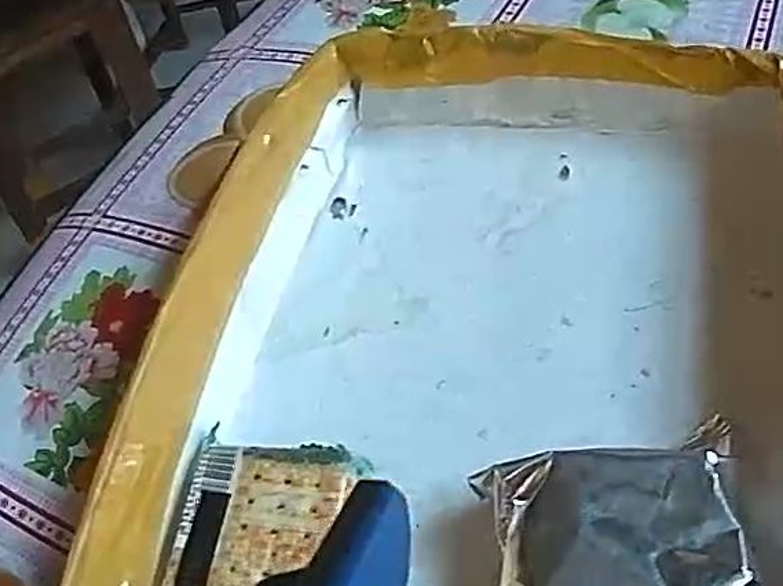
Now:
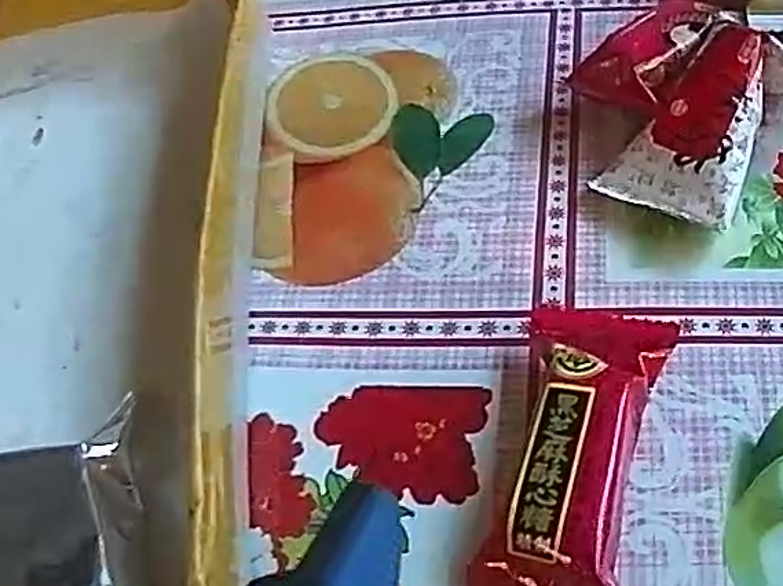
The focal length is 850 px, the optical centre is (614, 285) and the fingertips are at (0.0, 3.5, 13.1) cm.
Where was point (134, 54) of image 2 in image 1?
[662, 124]
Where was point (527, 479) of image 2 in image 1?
out of view
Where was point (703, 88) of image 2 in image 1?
out of view
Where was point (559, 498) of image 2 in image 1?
out of view
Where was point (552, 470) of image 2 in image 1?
out of view
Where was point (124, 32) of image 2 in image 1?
[655, 102]
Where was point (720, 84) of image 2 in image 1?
out of view
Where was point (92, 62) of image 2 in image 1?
[617, 120]
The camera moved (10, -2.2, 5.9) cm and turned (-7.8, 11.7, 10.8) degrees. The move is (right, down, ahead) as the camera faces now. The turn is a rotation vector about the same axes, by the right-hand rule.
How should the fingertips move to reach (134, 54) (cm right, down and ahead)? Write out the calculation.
Match in image 1: (662, 124)
Lens distortion: too large to triangulate
Depth ≈ 24.1 cm
Right of the camera ≈ -15.9 cm
Down from the camera ≈ -7.7 cm
Offset = (right, down, depth) - fingertips = (-15.9, -7.7, 24.1) - (0.0, 3.5, 13.1) = (-15.9, -11.2, 11.0) cm
If I closed now, would that point be between the fingertips? no
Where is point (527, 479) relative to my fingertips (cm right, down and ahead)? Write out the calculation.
Match in image 1: out of view, so can't triangulate
Depth ≈ 15.9 cm
Right of the camera = (x - centre x) · depth / focal length = (527 - 614) · 15.9 / 850 = -1.6 cm
Down from the camera = (y - centre y) · depth / focal length = (479 - 285) · 15.9 / 850 = 3.6 cm
Offset = (right, down, depth) - fingertips = (-1.6, 3.6, 15.9) - (0.0, 3.5, 13.1) = (-1.6, 0.1, 2.8) cm
If I closed now, would that point be between the fingertips? no
